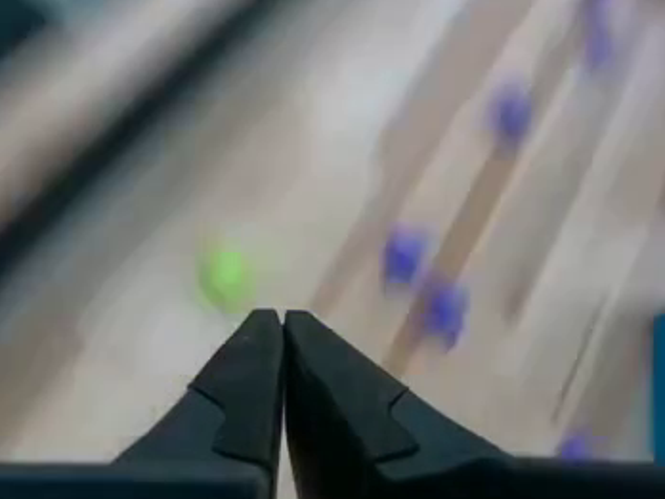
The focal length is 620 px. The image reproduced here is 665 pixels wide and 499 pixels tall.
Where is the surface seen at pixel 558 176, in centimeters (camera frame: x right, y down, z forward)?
(12.0, -4.0, 35.8)

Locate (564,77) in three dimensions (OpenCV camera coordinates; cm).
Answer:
(13.1, -9.9, 37.9)

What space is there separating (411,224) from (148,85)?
5.17 inches

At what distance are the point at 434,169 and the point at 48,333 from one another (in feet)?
0.622

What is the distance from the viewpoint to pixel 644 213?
1.324 ft

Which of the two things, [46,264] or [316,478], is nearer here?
[316,478]

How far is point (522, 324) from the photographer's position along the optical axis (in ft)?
1.042

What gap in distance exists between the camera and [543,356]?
12.72 inches

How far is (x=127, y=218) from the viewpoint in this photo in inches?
7.93

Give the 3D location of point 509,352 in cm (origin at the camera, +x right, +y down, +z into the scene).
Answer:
(8.1, 4.8, 30.8)

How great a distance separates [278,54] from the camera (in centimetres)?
25.2

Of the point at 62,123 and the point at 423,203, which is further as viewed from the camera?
the point at 423,203

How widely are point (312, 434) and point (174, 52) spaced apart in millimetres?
179

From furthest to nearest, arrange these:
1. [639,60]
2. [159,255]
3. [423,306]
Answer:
[639,60]
[423,306]
[159,255]

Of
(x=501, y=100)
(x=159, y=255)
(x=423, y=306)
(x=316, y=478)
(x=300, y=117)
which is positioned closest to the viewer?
(x=316, y=478)

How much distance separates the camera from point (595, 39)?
0.407 metres

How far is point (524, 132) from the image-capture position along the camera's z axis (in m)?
0.346

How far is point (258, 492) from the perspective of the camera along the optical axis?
0.114 ft

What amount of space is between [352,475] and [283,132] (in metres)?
0.195

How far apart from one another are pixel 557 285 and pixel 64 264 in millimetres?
251

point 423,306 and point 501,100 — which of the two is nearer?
point 423,306

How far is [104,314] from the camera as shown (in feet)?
0.628

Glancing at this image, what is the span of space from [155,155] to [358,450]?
16.8 cm
